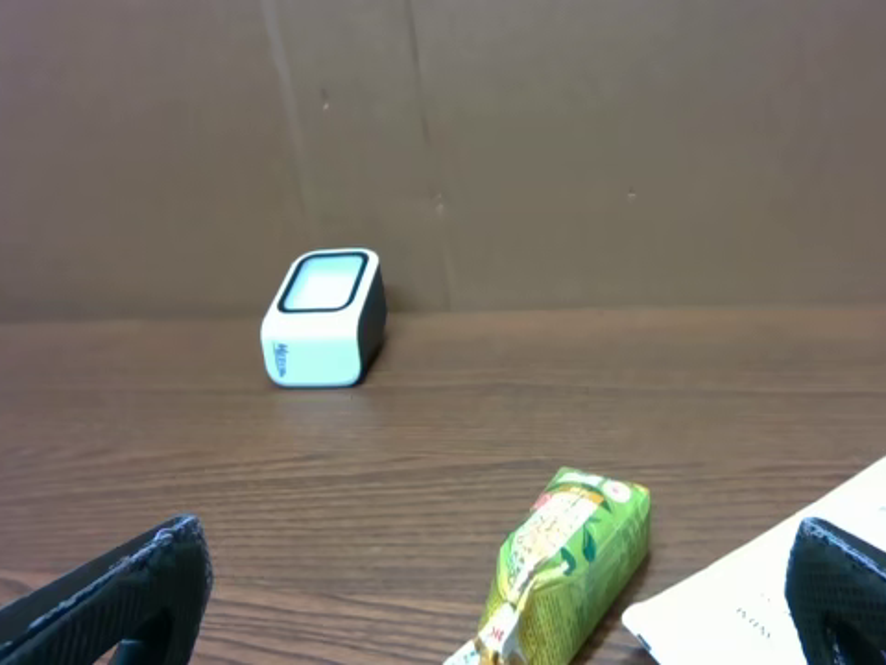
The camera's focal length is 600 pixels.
fingertips to the green packet, forward component along the gripper's axis only?
13 cm.
The green packet relative to the end effector axis, up/down, as seen from the wrist camera?
Down by 13 cm.
What's the left-right separation from the fingertips to the green packet?
Right by 3 cm.
